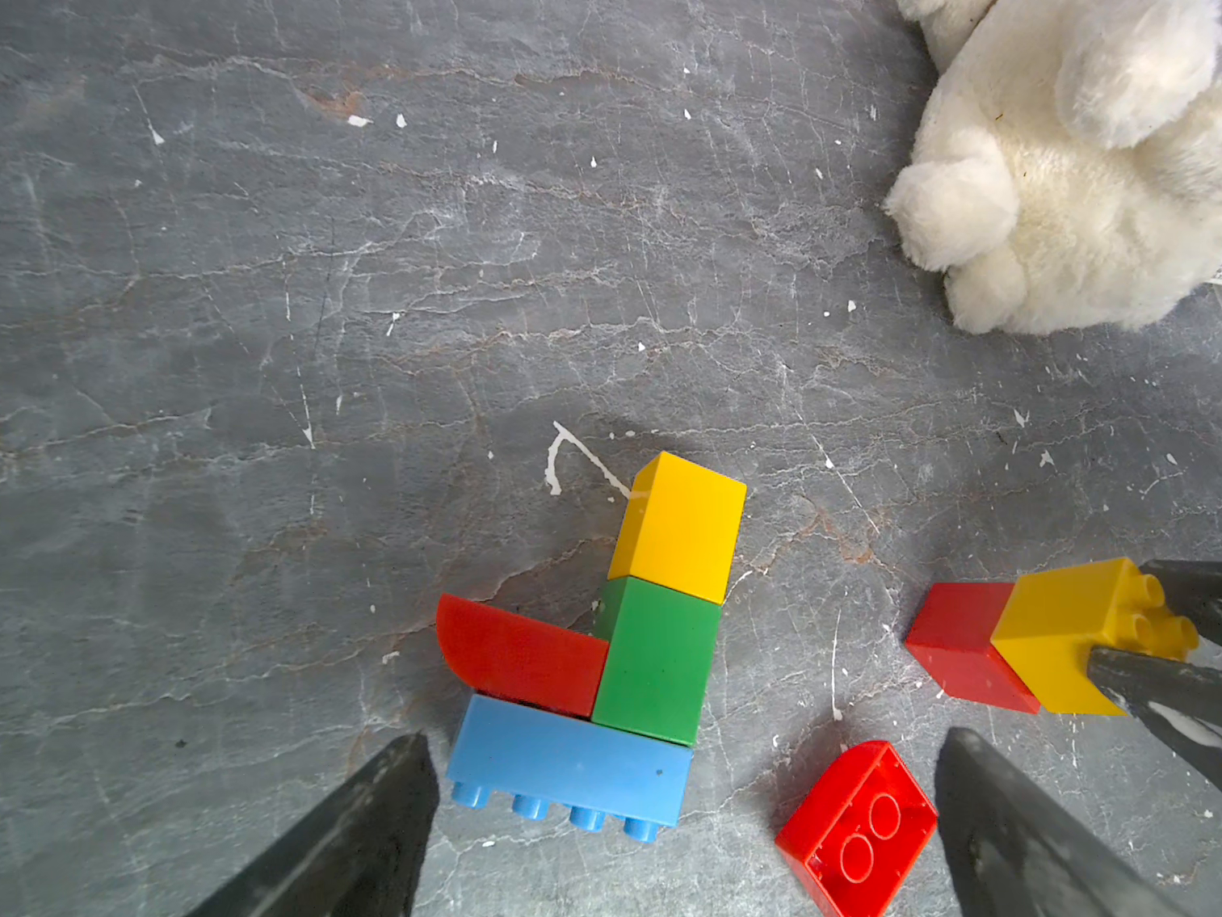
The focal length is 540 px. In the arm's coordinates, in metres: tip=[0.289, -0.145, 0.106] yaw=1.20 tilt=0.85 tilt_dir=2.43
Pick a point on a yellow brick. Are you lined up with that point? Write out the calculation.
Yellow brick: pixel (682, 523)
Spot straight below the gripper: (604, 728)
Offset right in the picture ≈ 0.021 m
Offset up in the picture ≈ 0.056 m
Picture right, in the arm's axes = (cos(yaw), sin(yaw)) = (cos(1.20), sin(1.20)) = (0.362, 0.932)
Picture up, in the arm's axes = (-sin(yaw), cos(yaw)) = (-0.932, 0.362)
Move = offset right * picture right + offset up * picture up = 0.021 * (0.362, 0.932) + 0.056 * (-0.932, 0.362) = (-0.045, 0.040) m
New position = tip + move = (0.289, -0.145) + (-0.045, 0.040) = (0.244, -0.105) m
Distance to move = sqrt((-0.045)^2 + 0.040^2) = 0.060 m
Lined up (within 0.02 m)? 0.060 >= 0.02, so no
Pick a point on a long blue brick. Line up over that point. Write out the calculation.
Long blue brick: pixel (573, 760)
Spot straight below the gripper: (604, 728)
Offset right in the picture ≈ -0.008 m
Offset up in the picture ≈ -0.006 m
Picture right, in the arm's axes = (cos(yaw), sin(yaw)) = (cos(1.20), sin(1.20)) = (0.362, 0.932)
Picture up, in the arm's axes = (-sin(yaw), cos(yaw)) = (-0.932, 0.362)
Move = offset right * picture right + offset up * picture up = -0.008 * (0.362, 0.932) + (-0.006) * (-0.932, 0.362) = (0.003, -0.010) m
New position = tip + move = (0.289, -0.145) + (0.003, -0.010) = (0.292, -0.155) m
Distance to move = sqrt(0.003^2 + (-0.010)^2) = 0.010 m
Lined up before the move (within 0.02 m)? 0.010 < 0.02, so yes
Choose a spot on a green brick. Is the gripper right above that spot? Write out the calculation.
Green brick: pixel (654, 663)
Spot straight below the gripper: (604, 728)
Offset right in the picture ≈ 0.014 m
Offset up in the picture ≈ 0.016 m
Picture right, in the arm's axes = (cos(yaw), sin(yaw)) = (cos(1.20), sin(1.20)) = (0.362, 0.932)
Picture up, in the arm's axes = (-sin(yaw), cos(yaw)) = (-0.932, 0.362)
Move = offset right * picture right + offset up * picture up = 0.014 * (0.362, 0.932) + 0.016 * (-0.932, 0.362) = (-0.010, 0.019) m
New position = tip + move = (0.289, -0.145) + (-0.010, 0.019) = (0.279, -0.126) m
Distance to move = sqrt((-0.010)^2 + 0.019^2) = 0.021 m
Lined up (within 0.02 m)? 0.021 >= 0.02, so no
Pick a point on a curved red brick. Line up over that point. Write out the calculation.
Curved red brick: pixel (514, 651)
Spot straight below the gripper: (604, 728)
Offset right in the picture ≈ -0.026 m
Offset up in the picture ≈ 0.019 m
Picture right, in the arm's axes = (cos(yaw), sin(yaw)) = (cos(1.20), sin(1.20)) = (0.362, 0.932)
Picture up, in the arm's axes = (-sin(yaw), cos(yaw)) = (-0.932, 0.362)
Move = offset right * picture right + offset up * picture up = -0.026 * (0.362, 0.932) + 0.019 * (-0.932, 0.362) = (-0.027, -0.017) m
New position = tip + move = (0.289, -0.145) + (-0.027, -0.017) = (0.262, -0.162) m
Distance to move = sqrt((-0.027)^2 + (-0.017)^2) = 0.032 m
Lined up before the move (within 0.02 m)? 0.032 >= 0.02, so no
